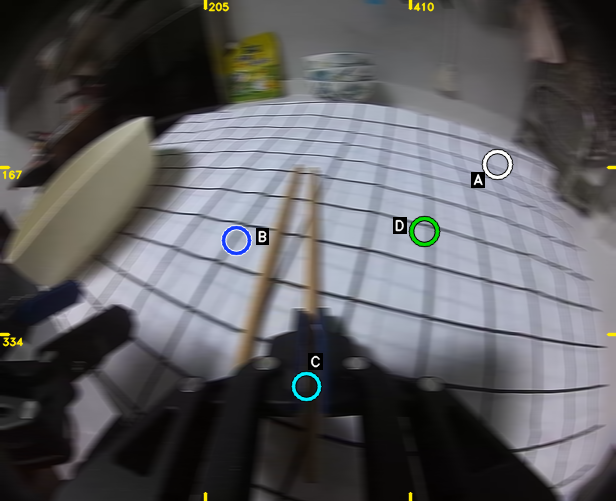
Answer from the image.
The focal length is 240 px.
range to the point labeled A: 22 centimeters
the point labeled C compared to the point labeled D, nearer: The point labeled C
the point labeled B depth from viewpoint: 17 centimeters
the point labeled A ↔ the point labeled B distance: 34 centimeters
